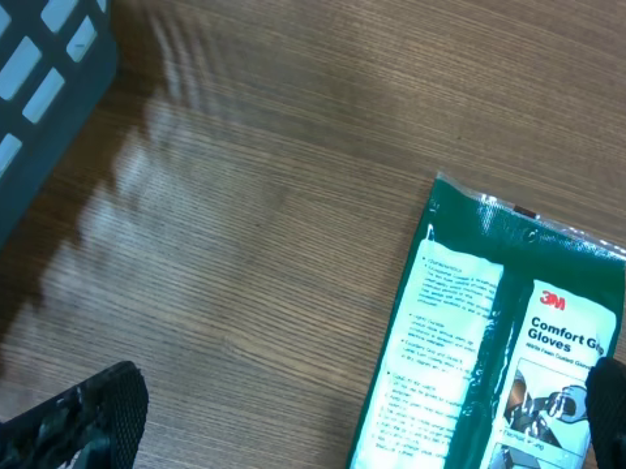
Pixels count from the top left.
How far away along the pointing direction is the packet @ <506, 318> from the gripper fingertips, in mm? 126 millimetres.
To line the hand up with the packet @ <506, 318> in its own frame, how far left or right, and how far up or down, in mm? 79 millimetres right and 77 millimetres down.
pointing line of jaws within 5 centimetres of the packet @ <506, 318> No.
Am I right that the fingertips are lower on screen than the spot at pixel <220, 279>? Yes.
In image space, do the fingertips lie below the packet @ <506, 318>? Yes.
